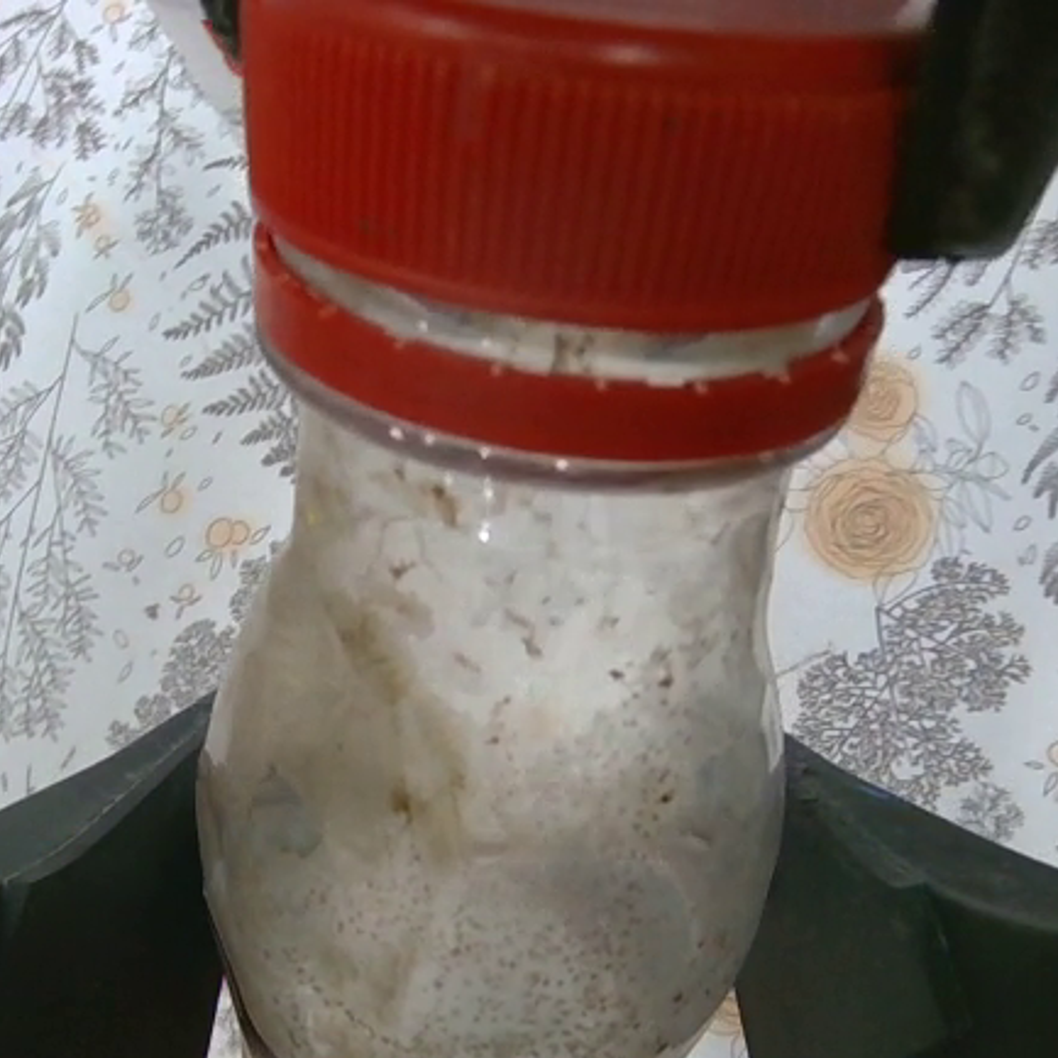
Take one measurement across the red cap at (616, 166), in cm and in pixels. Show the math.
Actual size ≈ 3.7 cm
Opposite edges: (252, 166), (893, 166)
Size in pixels = 893 − 252 = 641 px
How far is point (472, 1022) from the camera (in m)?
0.080
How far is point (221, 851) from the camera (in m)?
0.091
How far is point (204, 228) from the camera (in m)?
0.374
